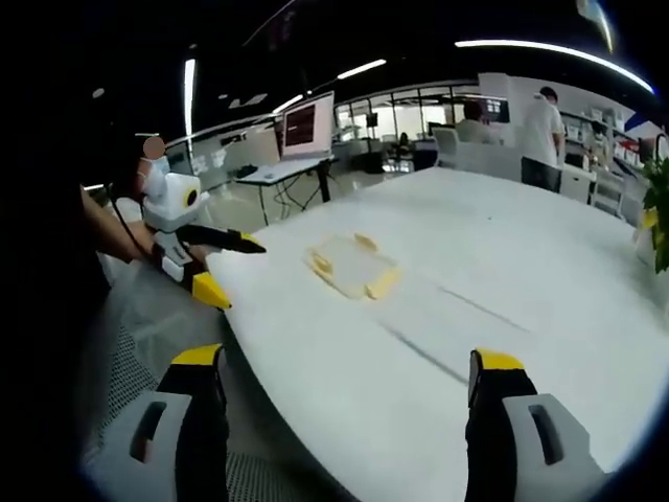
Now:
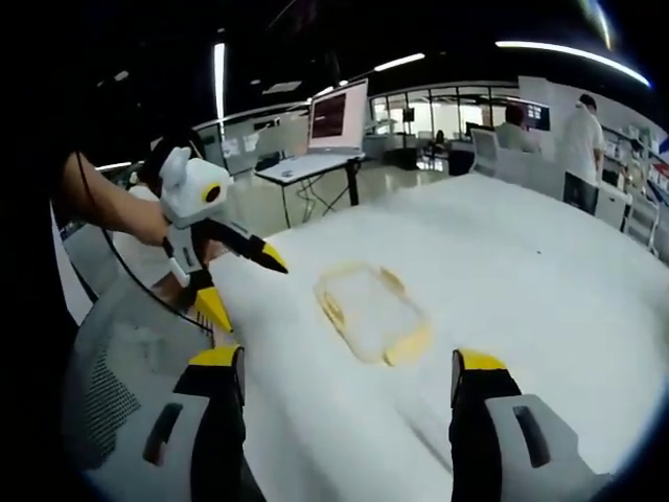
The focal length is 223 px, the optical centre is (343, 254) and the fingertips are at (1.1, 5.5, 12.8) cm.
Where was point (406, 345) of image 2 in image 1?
[384, 284]
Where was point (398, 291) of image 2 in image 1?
[372, 250]
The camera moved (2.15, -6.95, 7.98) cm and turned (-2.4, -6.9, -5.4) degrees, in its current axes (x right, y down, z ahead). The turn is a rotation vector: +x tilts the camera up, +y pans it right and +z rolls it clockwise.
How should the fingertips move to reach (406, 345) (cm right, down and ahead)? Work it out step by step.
In image 1: (384, 284)
Lens distortion: too large to triangulate
Estimated depth: about 24.2 cm
Right of the camera: about 7.6 cm
Down from the camera: about 10.8 cm
Offset = (right, down, depth) - fingertips = (7.6, 10.8, 24.2) - (1.1, 5.5, 12.8) = (6.5, 5.3, 11.4) cm
Between the fingers? no
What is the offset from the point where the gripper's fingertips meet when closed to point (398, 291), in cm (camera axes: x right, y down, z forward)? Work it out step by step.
In image 1: (372, 250)
Lens distortion: small
Corrected for the turn = (372, 250) rotated by (2.4, 6.9, 5.4) degrees = (401, 245)
Shift in y = 245 - 291 = -46 px
Pixels from centre = 245 - 254 = -9 px
Depth = (focal length * move down - pixels from centre * move ahead) / shift = (223 * (-6.95) - (-9) * 7.98) / (-46) = (-1549.85 - (-71.82)) / (-46) = -1478.03 / (-46) = 32.1 cm
Right of the camera: about 8.3 cm
Down from the camera: about 5.4 cm
Offset = (right, down, depth) - fingertips = (8.3, 5.4, 32.1) - (1.1, 5.5, 12.8) = (7.2, -0.1, 19.3) cm
Between the fingers? no
